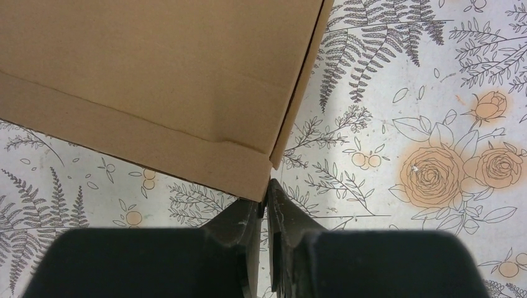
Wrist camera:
Suppose I mirror this picture across its horizontal axis. Would the floral cloth near column 405, row 155 then appear on the left or right? Right.
If you push the box near column 160, row 81 toward the centre of the photo, on which side of it are you, right or left? Left.
